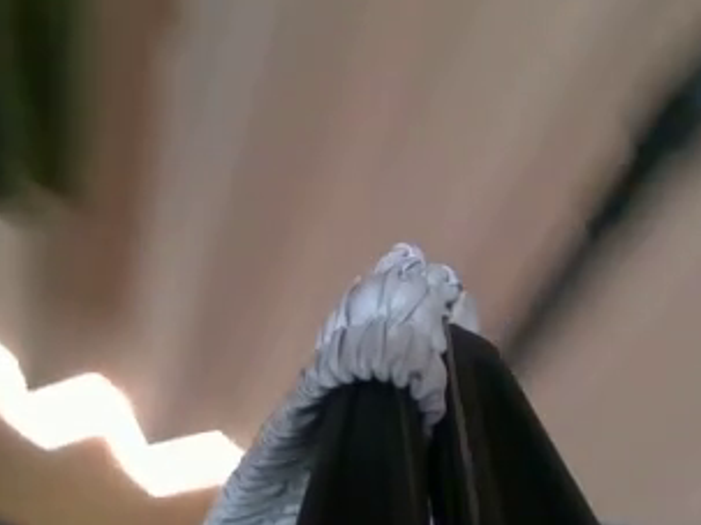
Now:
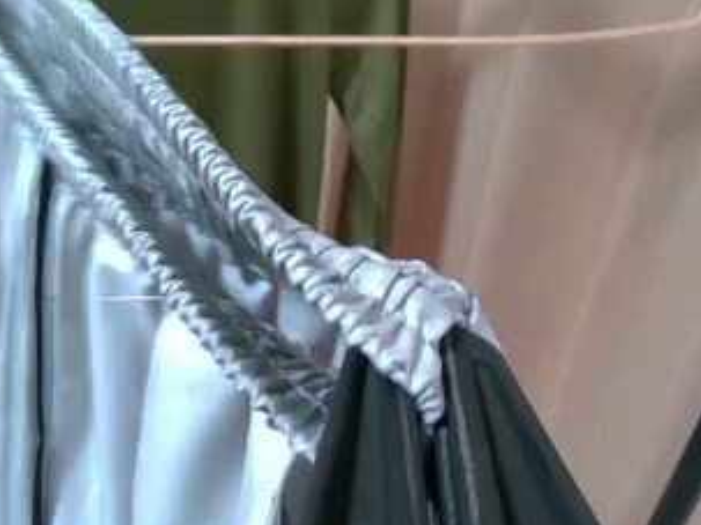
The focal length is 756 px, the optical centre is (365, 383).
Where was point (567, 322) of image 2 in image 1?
[375, 116]
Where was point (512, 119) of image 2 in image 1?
out of view
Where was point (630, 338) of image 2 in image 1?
[445, 142]
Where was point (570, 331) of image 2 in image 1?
[377, 128]
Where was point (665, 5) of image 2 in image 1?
out of view
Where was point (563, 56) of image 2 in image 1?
out of view
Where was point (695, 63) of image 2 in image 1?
out of view
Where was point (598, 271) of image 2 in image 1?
[418, 52]
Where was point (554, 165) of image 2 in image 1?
out of view
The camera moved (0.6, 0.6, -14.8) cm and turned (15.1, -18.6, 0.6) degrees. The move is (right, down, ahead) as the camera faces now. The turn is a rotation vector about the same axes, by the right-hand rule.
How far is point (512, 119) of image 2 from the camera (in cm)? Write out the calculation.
In image 1: out of view, so can't triangulate
Estimated depth ~ 70.3 cm
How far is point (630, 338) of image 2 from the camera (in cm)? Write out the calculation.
In image 1: (445, 142)
Lens distortion: small
Corrected for the turn = (445, 142) rotated by (-15.1, 18.6, -0.6) degrees = (700, 337)
Disparity in x = 700 - 630 = 70 px
Pixels from centre = 700 - 365 = 335 px
Depth = (focal length * move right - pixels from centre * move ahead) / disparity = (756 * 0.6 - 335 * (-14.8)) / 70 = (453.6 - (-4958)) / 70 = 5411.6 / 70 = 77.3 cm
